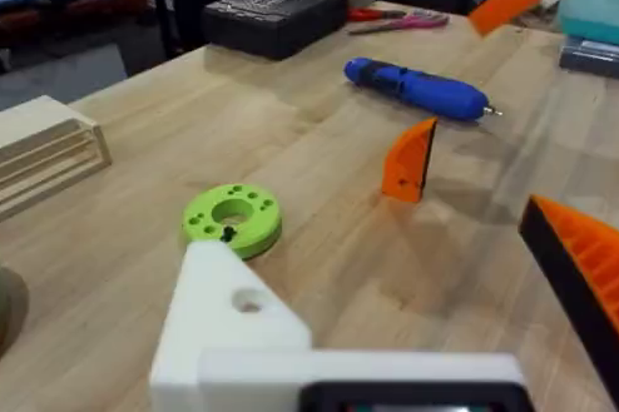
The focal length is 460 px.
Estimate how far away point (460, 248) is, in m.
0.406
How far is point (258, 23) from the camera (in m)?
0.714
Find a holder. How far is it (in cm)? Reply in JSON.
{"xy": [202, 222], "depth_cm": 40.4}
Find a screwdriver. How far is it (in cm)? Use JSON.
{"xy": [417, 87], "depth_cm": 58.5}
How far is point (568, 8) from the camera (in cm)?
70.7
